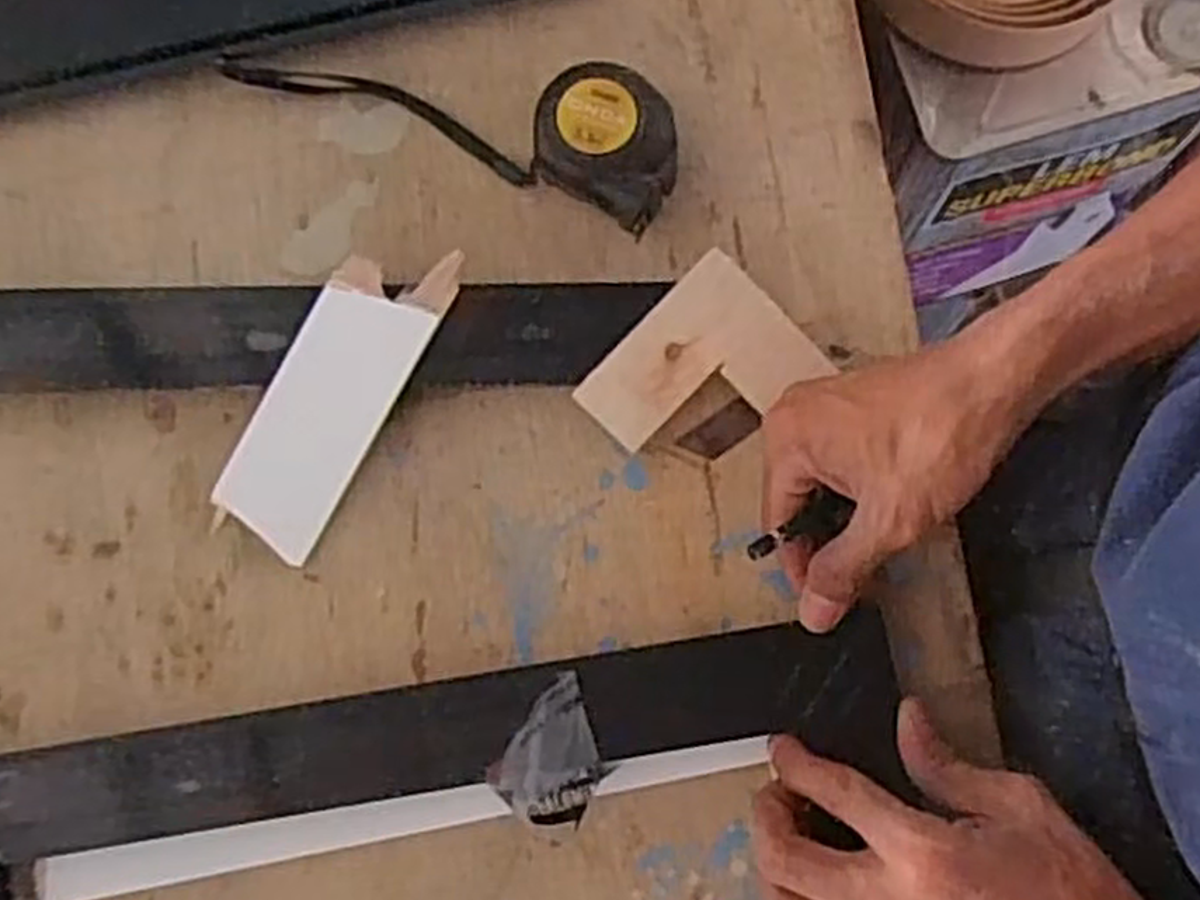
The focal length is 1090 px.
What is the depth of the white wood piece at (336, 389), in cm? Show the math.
Edge pixels: (458, 250), (283, 564)
True size ≈ 15.9 cm
Size in the image = sqrt((458 - 283)^2 + (564 - 250)^2) = 359 px
Distance from the camera = focal length * true size / size in the image = 1090 * 15.9 / 359 = 48.3 cm
